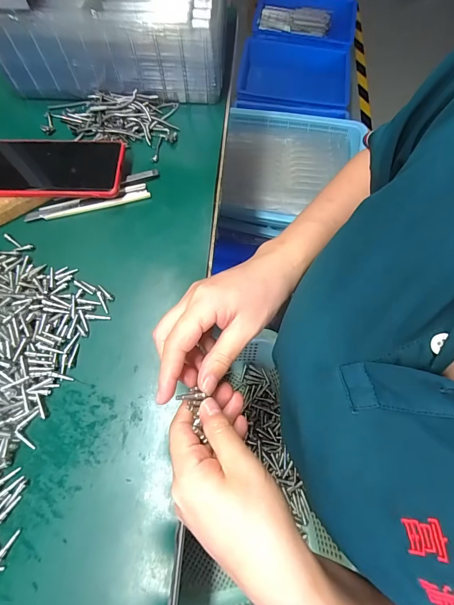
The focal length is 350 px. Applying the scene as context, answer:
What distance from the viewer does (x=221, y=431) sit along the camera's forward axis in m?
0.235

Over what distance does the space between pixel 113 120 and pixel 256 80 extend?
1.077m

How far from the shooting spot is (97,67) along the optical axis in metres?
0.406

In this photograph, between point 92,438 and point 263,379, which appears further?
point 263,379

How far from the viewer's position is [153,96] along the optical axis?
44.1 centimetres

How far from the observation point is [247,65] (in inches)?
49.63

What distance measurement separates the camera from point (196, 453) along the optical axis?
221mm

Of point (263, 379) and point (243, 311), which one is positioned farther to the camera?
point (263, 379)

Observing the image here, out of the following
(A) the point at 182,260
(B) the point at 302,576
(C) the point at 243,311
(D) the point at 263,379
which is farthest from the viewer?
(D) the point at 263,379

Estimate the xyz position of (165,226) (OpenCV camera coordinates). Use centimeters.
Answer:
(-7.0, -8.7, 39.3)

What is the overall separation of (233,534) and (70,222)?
347 mm

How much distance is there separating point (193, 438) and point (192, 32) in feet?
1.343

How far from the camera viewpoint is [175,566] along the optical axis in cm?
28.1

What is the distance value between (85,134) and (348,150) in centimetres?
58.2

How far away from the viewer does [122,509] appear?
11.65 inches

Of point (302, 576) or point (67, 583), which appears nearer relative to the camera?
point (302, 576)

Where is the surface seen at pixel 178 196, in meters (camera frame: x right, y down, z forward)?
(-0.058, -0.126, 0.408)

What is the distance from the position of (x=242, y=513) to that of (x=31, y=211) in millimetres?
376

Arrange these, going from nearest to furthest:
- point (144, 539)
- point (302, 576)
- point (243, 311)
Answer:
point (302, 576) → point (243, 311) → point (144, 539)

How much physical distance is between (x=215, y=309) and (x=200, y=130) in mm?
322

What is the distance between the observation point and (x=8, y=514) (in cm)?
29.2

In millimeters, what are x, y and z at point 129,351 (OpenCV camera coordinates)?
(-97, 48, 343)

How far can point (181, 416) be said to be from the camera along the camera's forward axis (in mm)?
246
